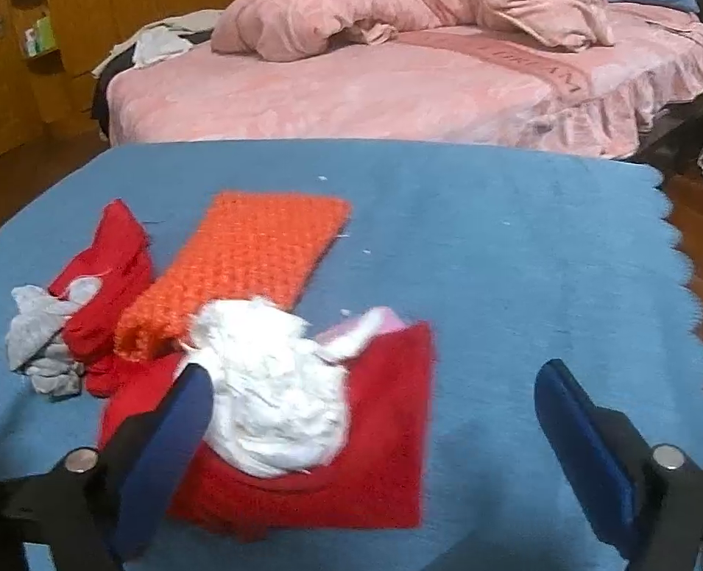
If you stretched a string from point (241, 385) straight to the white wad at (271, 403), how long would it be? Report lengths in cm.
1.0 cm

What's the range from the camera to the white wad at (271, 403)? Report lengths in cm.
12.9 cm

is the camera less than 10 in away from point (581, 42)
nope

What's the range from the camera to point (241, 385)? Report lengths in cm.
12.8 cm

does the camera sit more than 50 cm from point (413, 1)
yep

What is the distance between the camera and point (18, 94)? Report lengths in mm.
2419 mm

